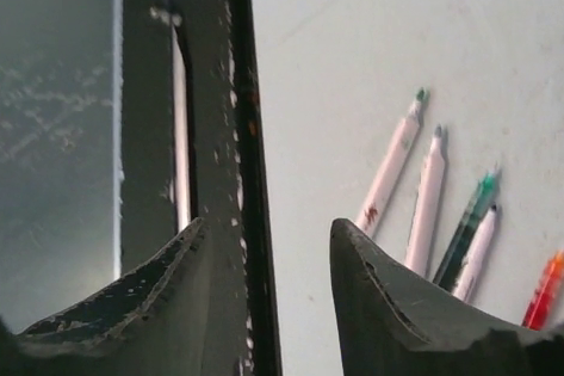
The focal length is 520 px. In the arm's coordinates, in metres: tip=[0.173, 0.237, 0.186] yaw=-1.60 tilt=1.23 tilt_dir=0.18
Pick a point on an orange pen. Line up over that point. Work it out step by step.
Orange pen: at (540, 306)
Spot straight below the gripper: (432, 274)
Offset right in the picture ≈ 0.054 m
Offset up in the picture ≈ -0.019 m
Picture right, in the arm's axes = (cos(yaw), sin(yaw)) = (cos(-1.60), sin(-1.60)) = (-0.029, -1.000)
Picture up, in the arm's axes = (-sin(yaw), cos(yaw)) = (1.000, -0.029)
Move = offset right * picture right + offset up * picture up = 0.054 * (-0.029, -1.000) + (-0.019) * (1.000, -0.029) = (-0.021, -0.053) m
New position = tip + move = (0.173, 0.237) + (-0.021, -0.053) = (0.152, 0.184) m
Distance to move = sqrt((-0.021)^2 + (-0.053)^2) = 0.057 m
Lined up before moving (within 0.02 m)? 0.057 >= 0.02, so no
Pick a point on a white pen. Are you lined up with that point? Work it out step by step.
White pen: at (431, 177)
Spot straight below the gripper: (432, 274)
Offset right in the picture ≈ 0.006 m
Offset up in the picture ≈ 0.055 m
Picture right, in the arm's axes = (cos(yaw), sin(yaw)) = (cos(-1.60), sin(-1.60)) = (-0.029, -1.000)
Picture up, in the arm's axes = (-sin(yaw), cos(yaw)) = (1.000, -0.029)
Move = offset right * picture right + offset up * picture up = 0.006 * (-0.029, -1.000) + 0.055 * (1.000, -0.029) = (0.055, -0.008) m
New position = tip + move = (0.173, 0.237) + (0.055, -0.008) = (0.228, 0.229) m
Distance to move = sqrt(0.055^2 + (-0.008)^2) = 0.056 m
Lined up (within 0.02 m)? 0.056 >= 0.02, so no
